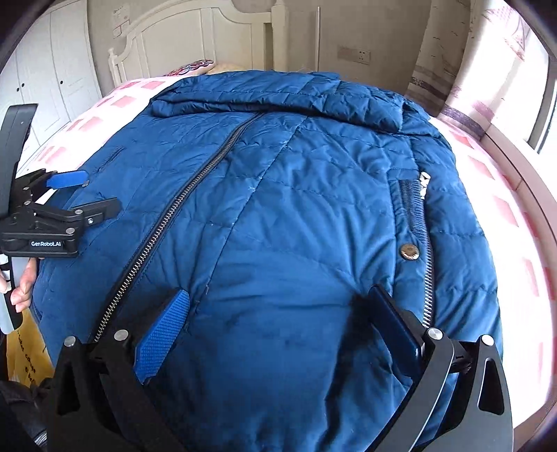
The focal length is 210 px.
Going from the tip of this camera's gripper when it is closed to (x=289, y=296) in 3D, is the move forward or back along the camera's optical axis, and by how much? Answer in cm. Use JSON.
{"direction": "back", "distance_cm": 2.5}

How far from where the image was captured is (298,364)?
0.288 feet

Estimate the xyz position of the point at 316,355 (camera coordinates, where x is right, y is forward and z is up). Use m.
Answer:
(0.018, 0.091, -0.060)

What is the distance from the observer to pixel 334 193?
0.156 metres

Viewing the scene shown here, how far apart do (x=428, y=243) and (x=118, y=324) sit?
215mm

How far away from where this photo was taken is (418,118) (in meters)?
0.245

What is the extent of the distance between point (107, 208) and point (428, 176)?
296 mm

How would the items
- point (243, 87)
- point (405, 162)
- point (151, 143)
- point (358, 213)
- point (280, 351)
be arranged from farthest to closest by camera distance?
point (243, 87) → point (151, 143) → point (405, 162) → point (358, 213) → point (280, 351)

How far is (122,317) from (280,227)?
11.5cm

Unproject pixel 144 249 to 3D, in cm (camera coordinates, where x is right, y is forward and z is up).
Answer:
(-9.2, 12.6, -1.2)

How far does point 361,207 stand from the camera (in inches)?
5.80

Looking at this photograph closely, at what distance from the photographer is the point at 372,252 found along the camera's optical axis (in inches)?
4.81

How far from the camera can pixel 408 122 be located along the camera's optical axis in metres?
0.236

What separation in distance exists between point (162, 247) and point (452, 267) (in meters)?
0.203

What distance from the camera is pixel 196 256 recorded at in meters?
0.122

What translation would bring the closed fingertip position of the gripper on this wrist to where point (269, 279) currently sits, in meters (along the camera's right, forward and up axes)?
(-0.006, -0.020, 0.012)

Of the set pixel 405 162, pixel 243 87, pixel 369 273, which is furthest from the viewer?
pixel 243 87

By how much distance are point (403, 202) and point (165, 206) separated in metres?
0.190

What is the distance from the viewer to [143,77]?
3.593 feet

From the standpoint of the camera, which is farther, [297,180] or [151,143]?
[151,143]

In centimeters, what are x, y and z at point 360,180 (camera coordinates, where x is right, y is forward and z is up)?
(6.8, 16.8, 4.2)

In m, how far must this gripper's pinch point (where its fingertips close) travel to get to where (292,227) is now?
0.040

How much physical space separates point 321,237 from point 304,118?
0.555 feet

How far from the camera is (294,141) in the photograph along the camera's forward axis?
19.4cm

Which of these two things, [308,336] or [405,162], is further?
[405,162]

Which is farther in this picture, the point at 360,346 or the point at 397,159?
the point at 397,159

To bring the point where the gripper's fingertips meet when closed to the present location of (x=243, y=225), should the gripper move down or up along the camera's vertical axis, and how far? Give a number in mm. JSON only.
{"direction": "up", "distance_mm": 40}
